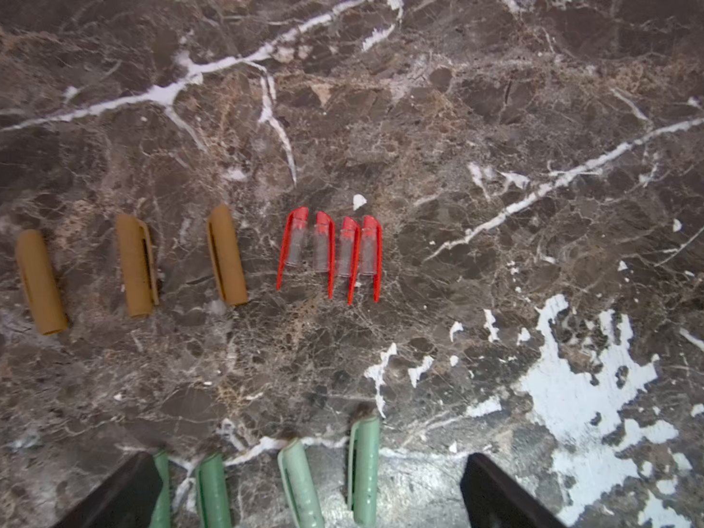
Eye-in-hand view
relative position of the green cap at (301, 496) wrt fingertips in gripper coords
Answer in millimeters.
1 millimeter to the left, 100 millimeters down, 57 millimeters forward.
